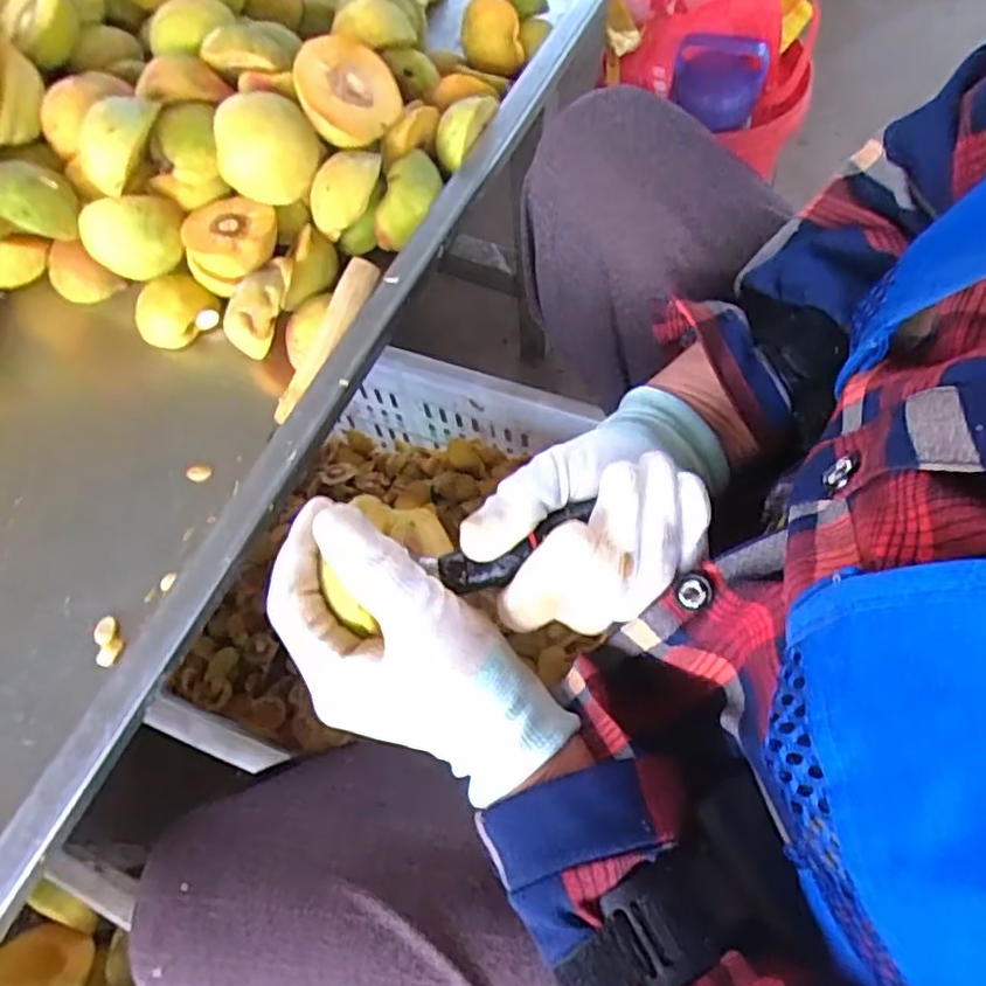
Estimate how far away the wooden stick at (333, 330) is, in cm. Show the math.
Edges: (365, 259), (281, 424)
True size ≈ 11.6 cm
Size in pixels = √((365 - 281)² + (424 - 259)²) = 185 px
Focal length ≈ 700 px
Depth = focal length · true size / size in pixels = 700 · 11.6 / 185 = 43.9 cm
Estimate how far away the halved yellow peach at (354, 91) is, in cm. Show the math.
Edges: (344, 36), (344, 149)
True size ≈ 7.5 cm
Size in pixels = 149 - 36 = 113 px
Depth = focal length · true size / size in pixels = 700 · 7.5 / 113 = 46.5 cm
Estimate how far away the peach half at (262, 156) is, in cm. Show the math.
Edges: (269, 91), (269, 205)
True size ≈ 7.3 cm
Size in pixels = 205 - 91 = 114 px
Depth = focal length · true size / size in pixels = 700 · 7.3 / 114 = 44.8 cm
